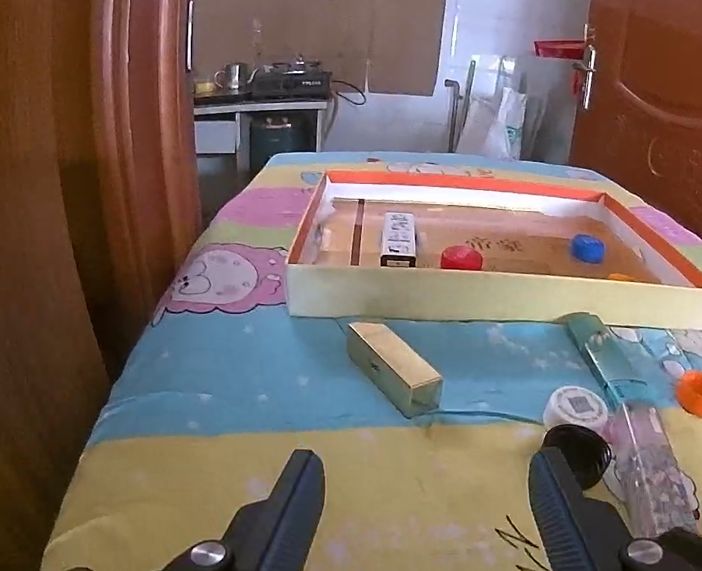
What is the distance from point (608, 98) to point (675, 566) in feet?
4.071

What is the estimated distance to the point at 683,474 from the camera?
0.164 meters

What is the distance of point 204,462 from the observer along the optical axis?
18.0 centimetres

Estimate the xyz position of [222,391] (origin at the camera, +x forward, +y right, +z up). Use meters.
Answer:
(0.221, -0.063, -0.049)

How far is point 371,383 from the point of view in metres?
0.229

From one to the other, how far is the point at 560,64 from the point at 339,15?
111.9 centimetres

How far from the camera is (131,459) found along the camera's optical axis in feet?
0.586

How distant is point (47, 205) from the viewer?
0.200 m

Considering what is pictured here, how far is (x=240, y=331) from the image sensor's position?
0.881 ft

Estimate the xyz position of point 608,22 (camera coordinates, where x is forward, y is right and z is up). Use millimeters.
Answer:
(971, 623, 709)

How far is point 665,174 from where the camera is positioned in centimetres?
82.5

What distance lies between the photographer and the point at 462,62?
2.149 metres

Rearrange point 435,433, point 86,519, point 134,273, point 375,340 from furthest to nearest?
point 134,273
point 375,340
point 435,433
point 86,519

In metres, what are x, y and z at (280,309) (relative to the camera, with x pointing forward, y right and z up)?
(0.292, -0.043, -0.014)

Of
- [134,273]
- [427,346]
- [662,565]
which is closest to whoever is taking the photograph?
[662,565]

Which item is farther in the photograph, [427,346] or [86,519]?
[427,346]

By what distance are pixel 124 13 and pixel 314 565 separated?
316 millimetres

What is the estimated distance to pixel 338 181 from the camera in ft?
1.555

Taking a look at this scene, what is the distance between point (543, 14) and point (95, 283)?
2470 millimetres

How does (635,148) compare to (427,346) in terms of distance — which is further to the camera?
(635,148)

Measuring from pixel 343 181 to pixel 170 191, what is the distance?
181 millimetres

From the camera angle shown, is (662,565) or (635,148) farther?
(635,148)

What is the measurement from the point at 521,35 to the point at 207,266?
2339 millimetres
